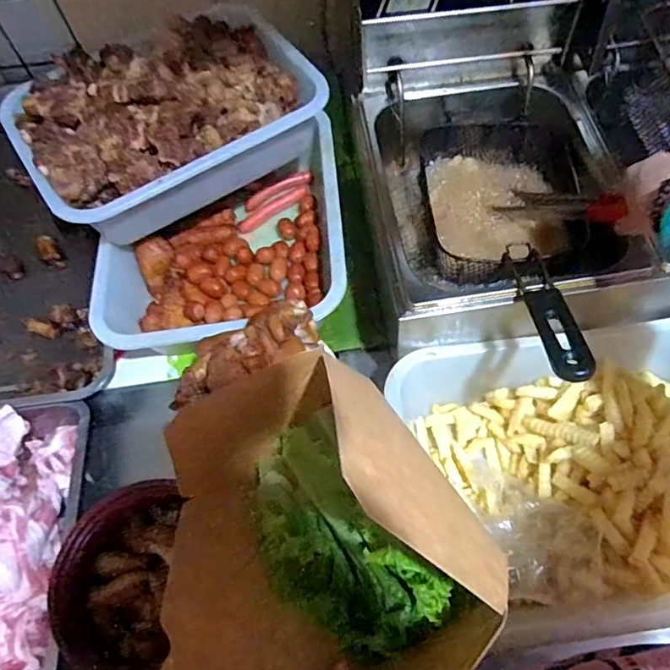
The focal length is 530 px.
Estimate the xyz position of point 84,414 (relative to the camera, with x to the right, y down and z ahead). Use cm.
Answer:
(-28.8, 9.5, 63.4)

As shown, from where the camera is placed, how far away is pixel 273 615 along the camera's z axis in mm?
330

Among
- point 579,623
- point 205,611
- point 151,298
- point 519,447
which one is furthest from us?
point 151,298

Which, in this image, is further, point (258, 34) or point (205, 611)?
point (258, 34)

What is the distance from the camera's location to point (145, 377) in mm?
696

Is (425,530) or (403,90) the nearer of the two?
(425,530)

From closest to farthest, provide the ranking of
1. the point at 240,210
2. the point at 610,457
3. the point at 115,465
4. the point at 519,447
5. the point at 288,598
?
the point at 288,598
the point at 610,457
the point at 519,447
the point at 115,465
the point at 240,210

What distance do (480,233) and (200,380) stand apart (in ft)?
1.249

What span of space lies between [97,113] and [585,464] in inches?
25.71

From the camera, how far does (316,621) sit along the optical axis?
33.8 cm

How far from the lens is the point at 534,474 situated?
541mm

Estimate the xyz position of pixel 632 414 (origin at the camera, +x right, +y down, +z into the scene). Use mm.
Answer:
(306, 82, 514)

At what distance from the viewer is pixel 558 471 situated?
52.4cm

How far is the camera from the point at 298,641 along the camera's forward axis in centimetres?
32.7

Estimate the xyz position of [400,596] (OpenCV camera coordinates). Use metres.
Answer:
(0.042, 0.165, 0.317)

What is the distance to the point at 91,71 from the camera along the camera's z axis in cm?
69.7

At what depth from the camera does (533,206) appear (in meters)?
0.655

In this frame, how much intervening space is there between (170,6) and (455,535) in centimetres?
93.5

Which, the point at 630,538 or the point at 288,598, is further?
the point at 630,538

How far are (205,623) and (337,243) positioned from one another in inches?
17.66

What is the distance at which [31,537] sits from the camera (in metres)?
0.548

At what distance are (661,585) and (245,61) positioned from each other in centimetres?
76.1

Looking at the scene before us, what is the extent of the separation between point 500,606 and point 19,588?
49.1 cm
